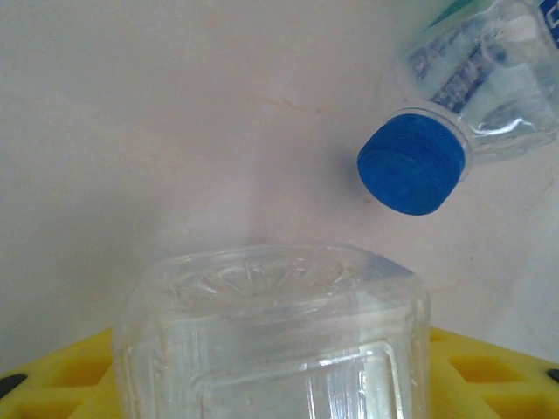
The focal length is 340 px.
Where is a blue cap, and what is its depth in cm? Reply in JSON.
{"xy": [410, 163], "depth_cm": 10.4}
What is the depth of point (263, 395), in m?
0.055
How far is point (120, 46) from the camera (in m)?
0.104
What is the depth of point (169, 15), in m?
0.111
